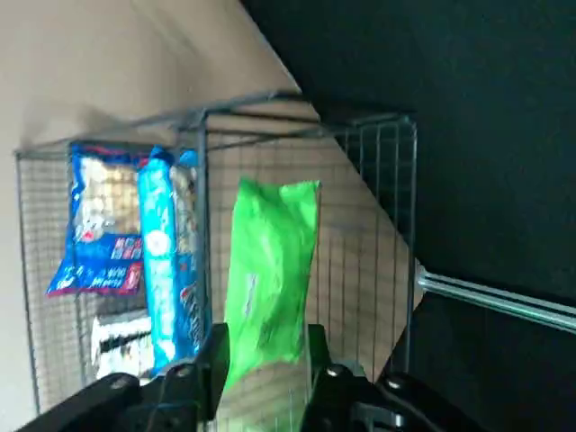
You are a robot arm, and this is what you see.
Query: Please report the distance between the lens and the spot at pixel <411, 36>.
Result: Roughly 46.8 cm.
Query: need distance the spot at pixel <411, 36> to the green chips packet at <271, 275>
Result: approx 43.1 cm
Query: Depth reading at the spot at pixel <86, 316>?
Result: 48.3 cm.
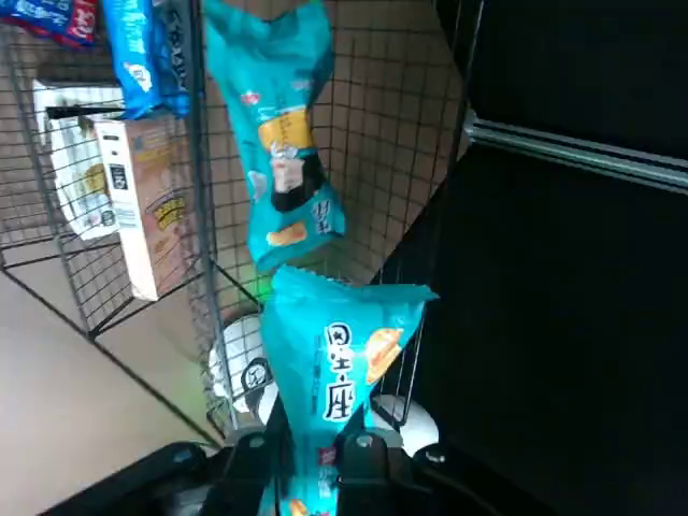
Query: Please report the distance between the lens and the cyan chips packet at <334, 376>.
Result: Roughly 11.3 cm.
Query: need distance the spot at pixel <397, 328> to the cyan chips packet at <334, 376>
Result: approx 2.2 cm
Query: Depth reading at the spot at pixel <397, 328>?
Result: 11.7 cm.
